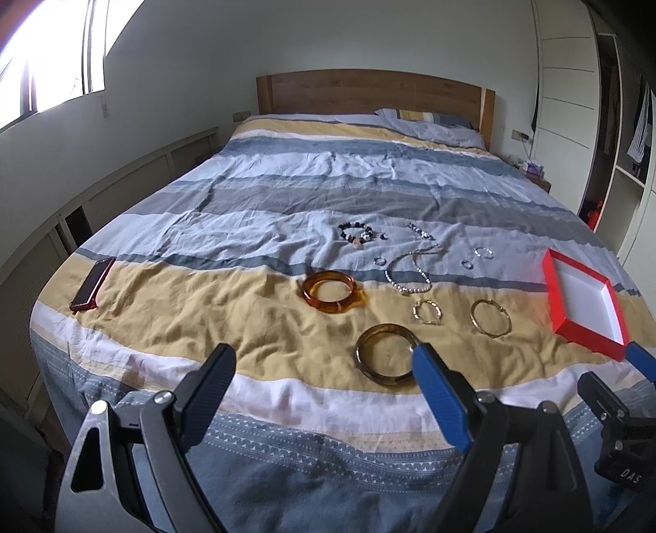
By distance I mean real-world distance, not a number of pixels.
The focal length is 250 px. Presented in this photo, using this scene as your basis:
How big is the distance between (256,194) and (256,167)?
0.932 feet

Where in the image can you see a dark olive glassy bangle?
(387, 355)

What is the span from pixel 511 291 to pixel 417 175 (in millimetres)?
548

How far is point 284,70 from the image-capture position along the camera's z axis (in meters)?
1.416

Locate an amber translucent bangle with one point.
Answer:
(333, 290)

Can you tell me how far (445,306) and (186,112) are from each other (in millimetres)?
2002

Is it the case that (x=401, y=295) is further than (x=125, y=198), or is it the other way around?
(x=125, y=198)

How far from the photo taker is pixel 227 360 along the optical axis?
9.9 cm

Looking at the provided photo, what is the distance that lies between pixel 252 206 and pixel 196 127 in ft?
5.303

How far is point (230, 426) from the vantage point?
19.1cm

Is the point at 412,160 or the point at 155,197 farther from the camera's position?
the point at 412,160

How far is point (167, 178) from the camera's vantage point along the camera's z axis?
4.533ft

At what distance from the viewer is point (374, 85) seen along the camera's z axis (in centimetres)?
140.3

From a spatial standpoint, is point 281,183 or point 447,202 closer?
point 447,202

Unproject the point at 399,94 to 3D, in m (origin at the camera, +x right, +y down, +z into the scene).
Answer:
(0.540, -1.306, 1.408)

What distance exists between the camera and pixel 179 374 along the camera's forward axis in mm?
235

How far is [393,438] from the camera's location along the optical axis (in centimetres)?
18.3

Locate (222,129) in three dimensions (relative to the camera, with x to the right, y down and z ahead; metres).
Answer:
(-0.882, -1.271, 1.786)

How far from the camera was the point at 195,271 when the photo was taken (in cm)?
38.1
